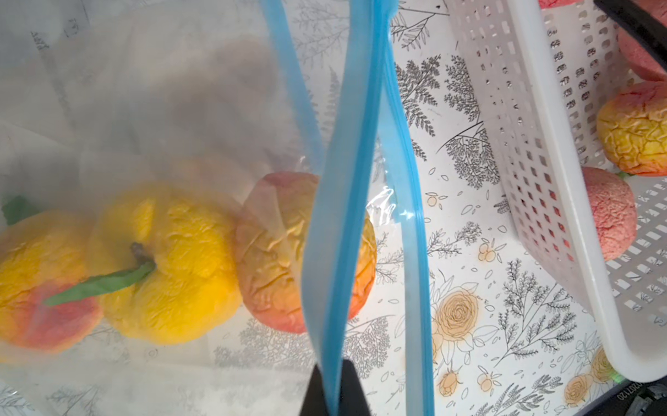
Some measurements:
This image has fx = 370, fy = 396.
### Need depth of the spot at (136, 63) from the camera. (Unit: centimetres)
The depth is 20.4 centimetres.

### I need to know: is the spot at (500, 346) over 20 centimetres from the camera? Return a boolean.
true

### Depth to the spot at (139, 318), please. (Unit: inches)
I'd estimate 7.4 inches.

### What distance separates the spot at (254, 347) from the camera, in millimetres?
259 millimetres or so.

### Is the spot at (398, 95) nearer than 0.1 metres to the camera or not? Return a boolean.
false

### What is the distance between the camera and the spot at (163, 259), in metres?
It's roughly 0.180 metres from the lens.

